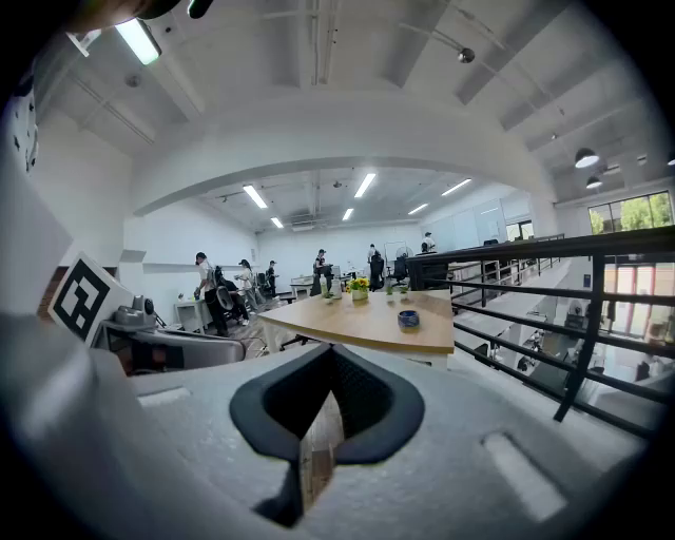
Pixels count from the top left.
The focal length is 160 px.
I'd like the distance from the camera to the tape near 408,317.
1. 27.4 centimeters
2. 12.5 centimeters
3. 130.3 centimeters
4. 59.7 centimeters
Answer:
4.
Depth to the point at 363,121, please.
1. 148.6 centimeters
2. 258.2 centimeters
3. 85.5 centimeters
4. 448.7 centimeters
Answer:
1.
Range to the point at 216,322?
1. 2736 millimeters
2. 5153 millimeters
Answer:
1.
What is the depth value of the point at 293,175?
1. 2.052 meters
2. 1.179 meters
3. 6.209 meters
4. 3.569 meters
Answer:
4.
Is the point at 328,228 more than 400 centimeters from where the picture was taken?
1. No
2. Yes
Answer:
2.
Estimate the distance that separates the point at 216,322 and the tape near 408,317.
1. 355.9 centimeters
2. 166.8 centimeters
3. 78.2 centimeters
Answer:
1.
